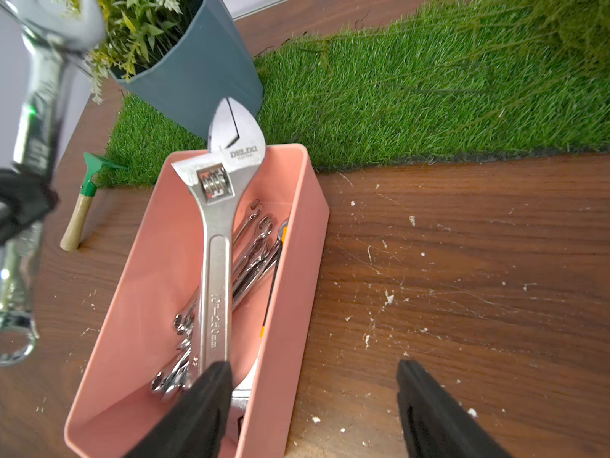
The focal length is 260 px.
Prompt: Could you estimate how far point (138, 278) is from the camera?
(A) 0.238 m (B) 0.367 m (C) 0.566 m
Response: A

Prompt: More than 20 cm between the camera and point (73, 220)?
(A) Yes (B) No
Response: A

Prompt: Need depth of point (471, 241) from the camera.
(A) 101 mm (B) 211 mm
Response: B

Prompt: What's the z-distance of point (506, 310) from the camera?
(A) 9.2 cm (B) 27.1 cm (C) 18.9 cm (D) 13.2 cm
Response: C

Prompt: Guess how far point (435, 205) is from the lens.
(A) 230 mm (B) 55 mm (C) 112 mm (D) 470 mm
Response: A

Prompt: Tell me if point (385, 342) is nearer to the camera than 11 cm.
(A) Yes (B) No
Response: B

